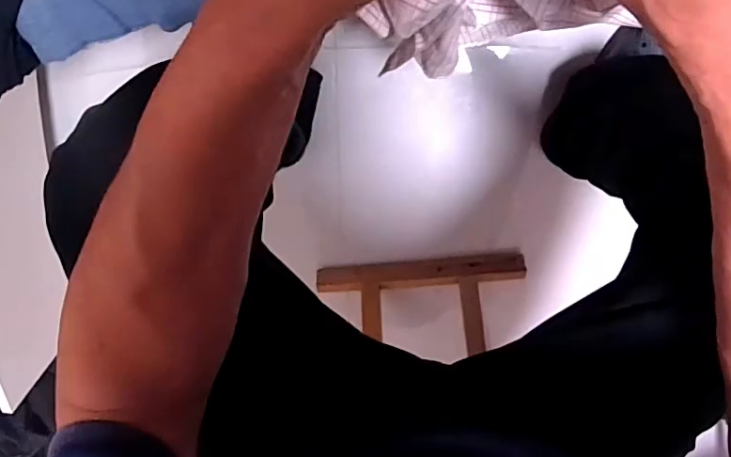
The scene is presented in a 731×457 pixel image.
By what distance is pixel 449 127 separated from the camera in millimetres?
799

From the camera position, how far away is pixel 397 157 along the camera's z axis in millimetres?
821

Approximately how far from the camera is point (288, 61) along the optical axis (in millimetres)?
192

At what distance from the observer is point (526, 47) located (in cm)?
75.5

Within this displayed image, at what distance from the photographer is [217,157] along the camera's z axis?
0.207 metres

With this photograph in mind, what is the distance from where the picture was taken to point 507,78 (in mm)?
765

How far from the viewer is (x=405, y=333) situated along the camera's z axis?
3.389ft

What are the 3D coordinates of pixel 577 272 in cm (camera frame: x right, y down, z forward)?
(30.9, 6.3, 80.5)

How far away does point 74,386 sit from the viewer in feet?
0.808

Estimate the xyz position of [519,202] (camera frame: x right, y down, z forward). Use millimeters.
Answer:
(225, -38, 824)

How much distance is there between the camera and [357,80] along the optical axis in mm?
776

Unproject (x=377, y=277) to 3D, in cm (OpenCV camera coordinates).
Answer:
(1.7, 7.1, 83.8)
